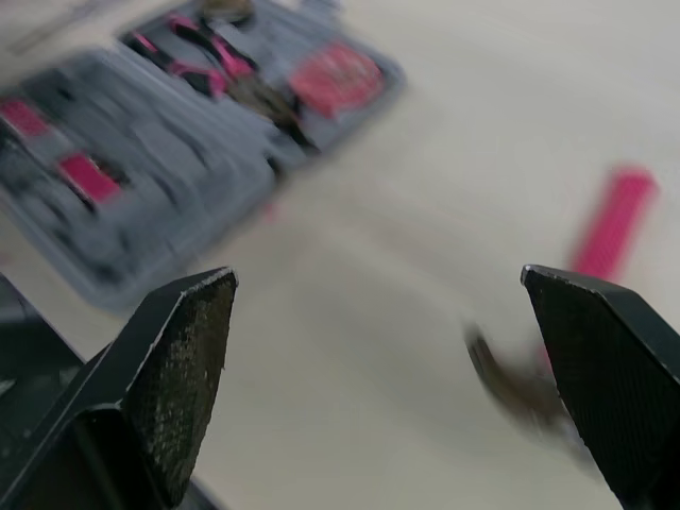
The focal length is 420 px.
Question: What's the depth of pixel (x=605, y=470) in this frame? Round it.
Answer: In camera coordinates, pixel (x=605, y=470) has a depth of 7 cm.

